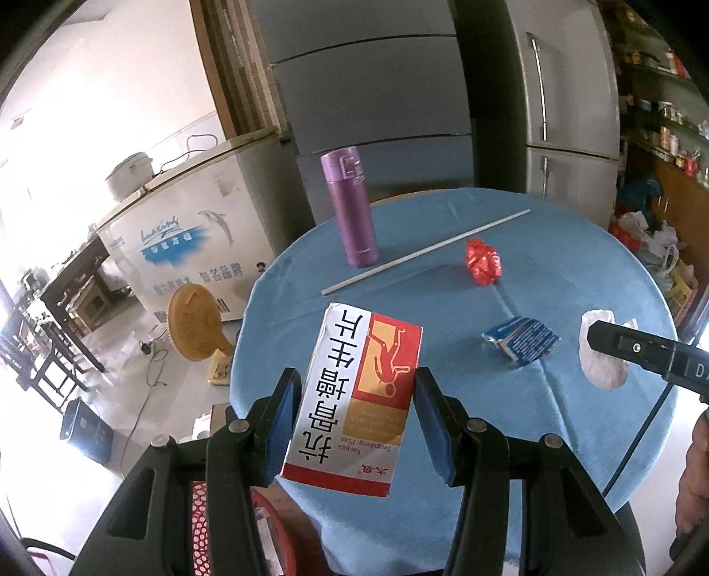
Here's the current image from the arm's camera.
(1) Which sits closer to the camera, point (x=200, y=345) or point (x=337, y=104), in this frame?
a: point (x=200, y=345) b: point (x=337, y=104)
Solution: b
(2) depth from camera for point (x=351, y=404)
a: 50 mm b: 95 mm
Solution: b
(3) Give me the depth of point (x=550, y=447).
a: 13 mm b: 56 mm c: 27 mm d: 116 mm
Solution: b
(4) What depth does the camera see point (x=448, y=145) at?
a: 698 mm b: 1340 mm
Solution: a
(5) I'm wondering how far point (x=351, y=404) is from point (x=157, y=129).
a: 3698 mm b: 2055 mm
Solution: b
